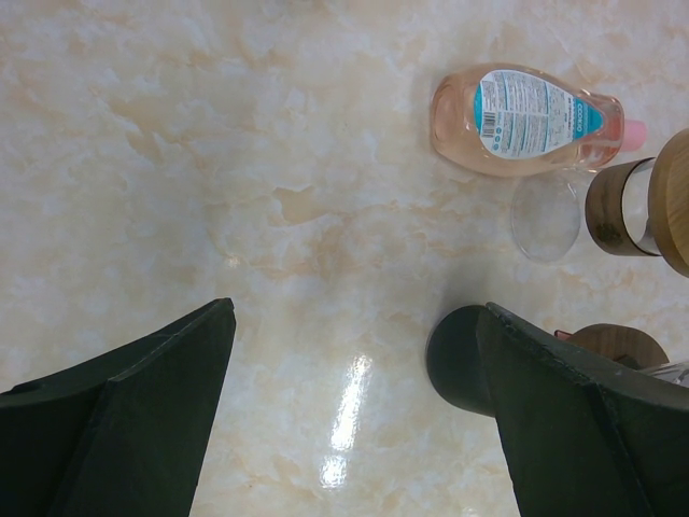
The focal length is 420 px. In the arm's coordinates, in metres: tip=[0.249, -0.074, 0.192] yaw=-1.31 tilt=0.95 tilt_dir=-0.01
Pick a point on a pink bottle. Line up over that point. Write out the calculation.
Pink bottle: at (526, 119)
Where the gripper would land: (272, 291)
Error right in the picture ≈ 0.186 m
Error up in the picture ≈ 0.134 m
Picture right, in the arm's axes = (cos(yaw), sin(yaw)) = (cos(-1.31), sin(-1.31)) = (0.258, -0.966)
Picture up, in the arm's axes = (-sin(yaw), cos(yaw)) = (0.966, 0.258)
Move = error right × picture right + error up × picture up = 0.186 × (0.258, -0.966) + 0.134 × (0.966, 0.258) = (0.177, -0.145) m
Target = tip + move = (0.249, -0.074) + (0.177, -0.145) = (0.426, -0.219) m
Distance to move = √(0.177² + (-0.145)²) = 0.229 m
Lined up before moving (within 0.02 m)? 0.229 ≥ 0.02, so no
